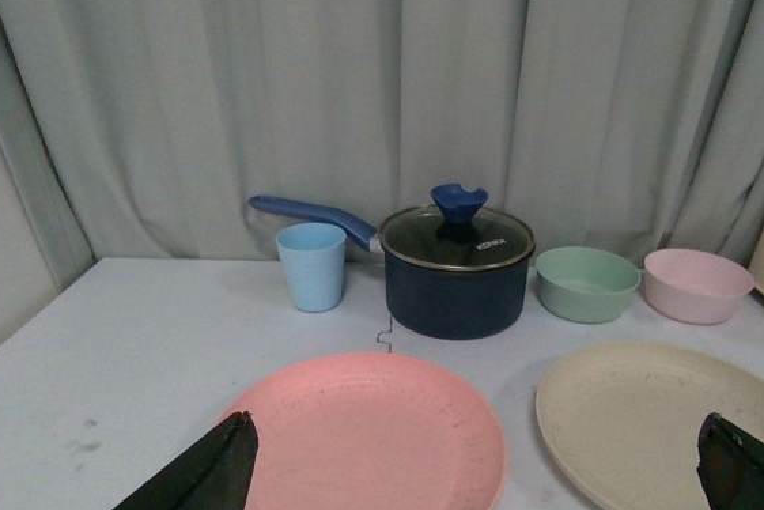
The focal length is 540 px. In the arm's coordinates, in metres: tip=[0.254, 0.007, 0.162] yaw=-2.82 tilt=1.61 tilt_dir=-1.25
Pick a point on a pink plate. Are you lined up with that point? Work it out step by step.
Pink plate: at (363, 463)
Spot straight below the gripper: below the image
Gap right in the image ≈ -0.040 m
Gap up in the image ≈ 0.238 m
Image right, in the arm's axes = (cos(yaw), sin(yaw)) = (cos(-2.82), sin(-2.82)) = (-0.949, -0.316)
Image up, in the arm's axes = (-sin(yaw), cos(yaw)) = (0.316, -0.949)
Move = gap right * image right + gap up * image up = -0.040 * (-0.949, -0.316) + 0.238 * (0.316, -0.949) = (0.113, -0.213) m
Target = tip + move = (0.254, 0.007) + (0.113, -0.213) = (0.367, -0.206) m
Distance to move = sqrt(0.113^2 + (-0.213)^2) = 0.241 m
Lined up (within 0.02 m)? 0.241 >= 0.02, so no
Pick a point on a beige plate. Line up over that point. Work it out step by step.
Beige plate: at (676, 437)
Spot straight below the gripper: below the image
Gap right in the image ≈ 0.218 m
Gap up in the image ≈ 0.265 m
Image right, in the arm's axes = (cos(yaw), sin(yaw)) = (cos(-2.82), sin(-2.82)) = (-0.949, -0.316)
Image up, in the arm's axes = (-sin(yaw), cos(yaw)) = (0.316, -0.949)
Move = gap right * image right + gap up * image up = 0.218 * (-0.949, -0.316) + 0.265 * (0.316, -0.949) = (-0.123, -0.320) m
Target = tip + move = (0.254, 0.007) + (-0.123, -0.320) = (0.131, -0.313) m
Distance to move = sqrt((-0.123)^2 + (-0.320)^2) = 0.343 m
Already lined up (within 0.02 m)? 0.343 >= 0.02, so no
